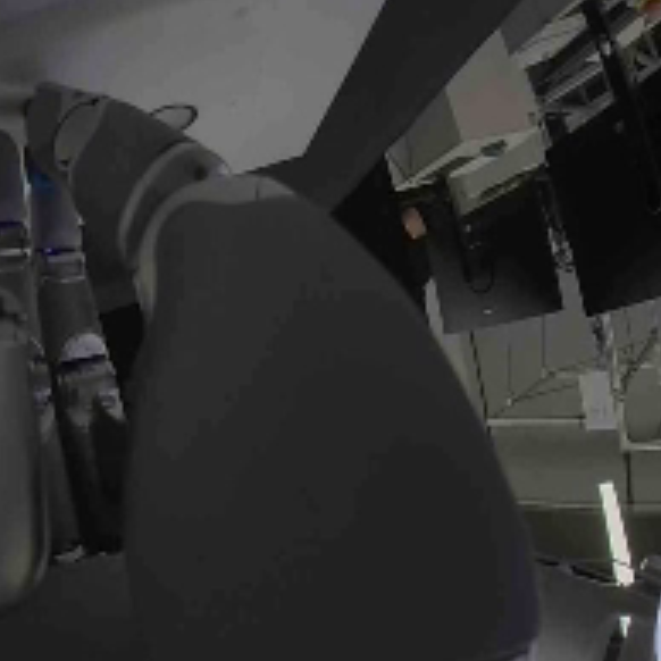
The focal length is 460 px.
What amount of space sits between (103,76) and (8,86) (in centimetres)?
2.8

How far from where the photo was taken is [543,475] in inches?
162.44

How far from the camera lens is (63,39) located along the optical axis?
0.089 m

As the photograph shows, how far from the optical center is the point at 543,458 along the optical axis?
4.126 meters

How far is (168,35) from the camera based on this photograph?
110mm

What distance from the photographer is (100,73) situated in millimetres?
110

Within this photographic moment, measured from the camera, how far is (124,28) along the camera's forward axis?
0.098 metres

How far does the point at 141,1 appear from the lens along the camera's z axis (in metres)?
0.094

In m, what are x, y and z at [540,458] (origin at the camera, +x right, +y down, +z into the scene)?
(1.968, 0.926, 4.156)

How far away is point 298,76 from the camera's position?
18.3 cm

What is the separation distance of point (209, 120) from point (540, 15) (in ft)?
3.451

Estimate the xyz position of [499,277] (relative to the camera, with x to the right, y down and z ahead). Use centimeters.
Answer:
(65.0, -14.7, 175.6)

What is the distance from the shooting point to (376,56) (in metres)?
0.201

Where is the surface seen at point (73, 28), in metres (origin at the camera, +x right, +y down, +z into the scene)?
(-0.059, -0.060, 0.089)
